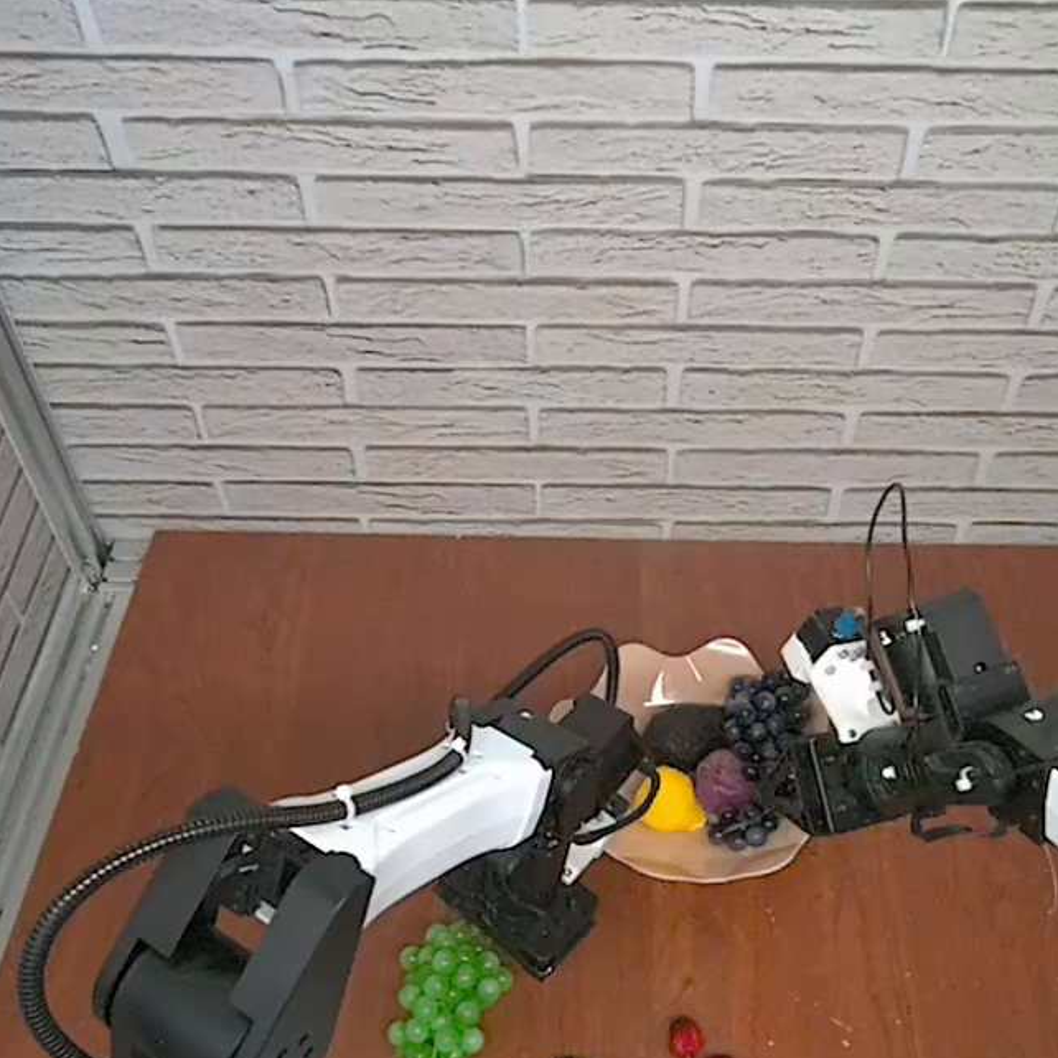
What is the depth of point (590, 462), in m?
1.199
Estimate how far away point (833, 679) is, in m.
0.819
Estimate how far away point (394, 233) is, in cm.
101.4
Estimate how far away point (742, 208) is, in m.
0.999
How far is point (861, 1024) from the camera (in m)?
0.924
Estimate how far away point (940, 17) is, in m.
0.876
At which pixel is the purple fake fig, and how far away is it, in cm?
(722, 780), 100.1 cm
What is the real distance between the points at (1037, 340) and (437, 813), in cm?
78.9
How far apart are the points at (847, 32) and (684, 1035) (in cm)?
75.9
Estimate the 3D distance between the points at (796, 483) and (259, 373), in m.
0.539
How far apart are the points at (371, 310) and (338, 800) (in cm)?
64.4
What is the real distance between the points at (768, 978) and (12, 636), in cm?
77.0
